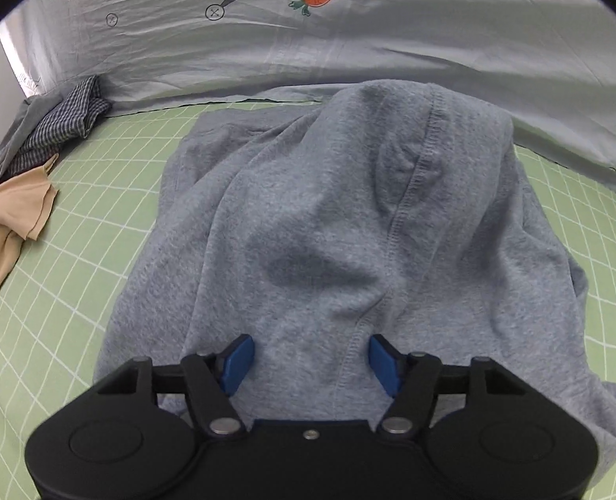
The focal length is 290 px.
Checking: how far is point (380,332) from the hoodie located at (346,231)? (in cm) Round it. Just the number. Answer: 5
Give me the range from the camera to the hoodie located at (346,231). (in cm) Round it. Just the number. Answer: 13
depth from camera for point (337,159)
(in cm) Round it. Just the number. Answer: 12
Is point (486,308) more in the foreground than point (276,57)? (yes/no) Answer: yes
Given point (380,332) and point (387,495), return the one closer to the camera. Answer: point (387,495)
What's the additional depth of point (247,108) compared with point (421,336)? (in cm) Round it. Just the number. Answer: 21
